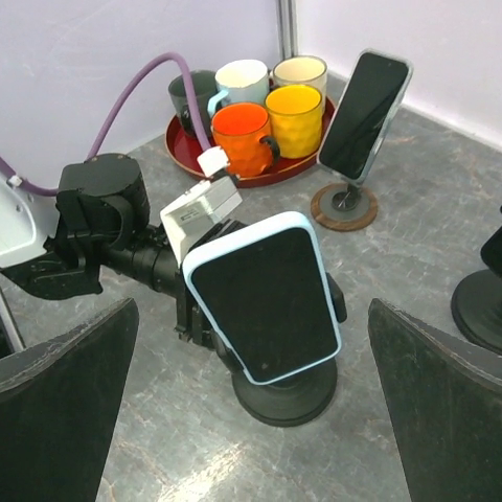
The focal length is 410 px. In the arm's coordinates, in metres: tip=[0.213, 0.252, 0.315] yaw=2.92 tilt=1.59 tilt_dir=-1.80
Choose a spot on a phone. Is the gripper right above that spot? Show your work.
Phone: at (377, 86)
Going straight down, the gripper lands at: (295, 490)
Offset right in the image ≈ 0.132 m
Offset up in the image ≈ 0.381 m
Image right, in the arm's axes = (cos(yaw), sin(yaw)) = (cos(2.92), sin(2.92)) = (-0.976, 0.220)
Image up, in the arm's axes = (-sin(yaw), cos(yaw)) = (-0.220, -0.976)
Move = offset right * image right + offset up * image up = 0.132 * (-0.976, 0.220) + 0.381 * (-0.220, -0.976) = (-0.213, -0.343) m
Goal = tip + move = (0.213, 0.252) + (-0.213, -0.343) = (0.000, -0.091) m
Distance to move = sqrt((-0.213)^2 + (-0.343)^2) = 0.404 m
Lined up (within 0.02 m)? 0.404 >= 0.02, so no
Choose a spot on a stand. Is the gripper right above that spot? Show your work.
Stand: at (495, 318)
Going straight down, the gripper lands at: (295, 490)
Offset right in the image ≈ 0.225 m
Offset up in the image ≈ 0.150 m
Image right, in the arm's axes = (cos(yaw), sin(yaw)) = (cos(2.92), sin(2.92)) = (-0.976, 0.220)
Image up, in the arm's axes = (-sin(yaw), cos(yaw)) = (-0.220, -0.976)
Move = offset right * image right + offset up * image up = 0.225 * (-0.976, 0.220) + 0.150 * (-0.220, -0.976) = (-0.253, -0.097) m
Goal = tip + move = (0.213, 0.252) + (-0.253, -0.097) = (-0.040, 0.155) m
Distance to move = sqrt((-0.253)^2 + (-0.097)^2) = 0.271 m
Lined up (within 0.02 m)? 0.271 >= 0.02, so no
